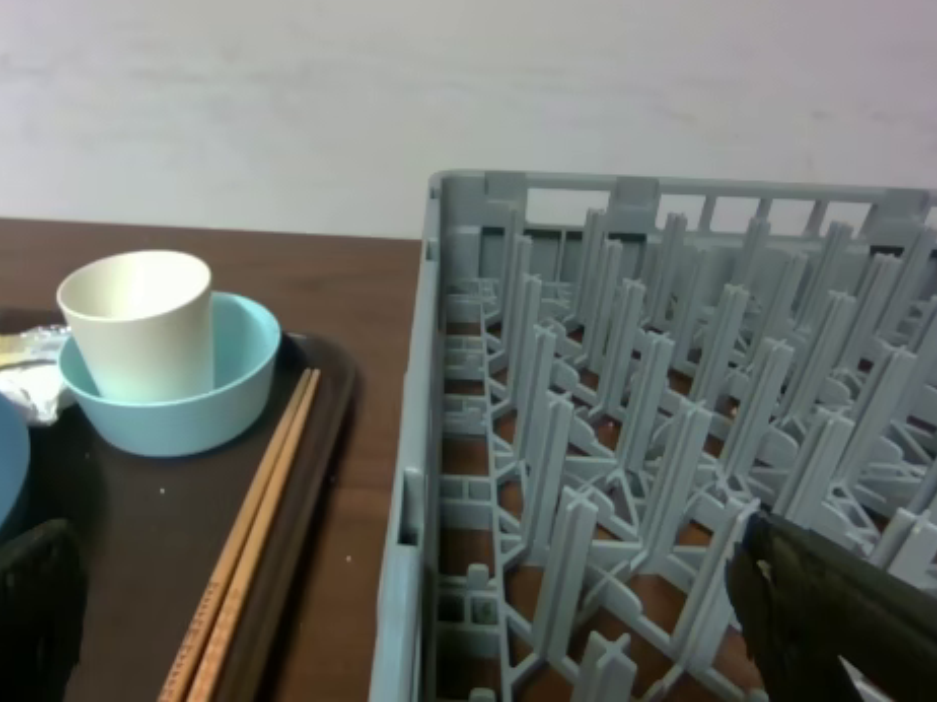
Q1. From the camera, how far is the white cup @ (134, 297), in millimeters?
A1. around 360 millimeters

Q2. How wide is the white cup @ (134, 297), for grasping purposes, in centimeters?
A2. around 7 centimeters

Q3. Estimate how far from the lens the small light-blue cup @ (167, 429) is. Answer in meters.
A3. around 0.33 meters

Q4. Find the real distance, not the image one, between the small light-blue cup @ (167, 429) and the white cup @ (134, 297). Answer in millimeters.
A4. around 78 millimeters

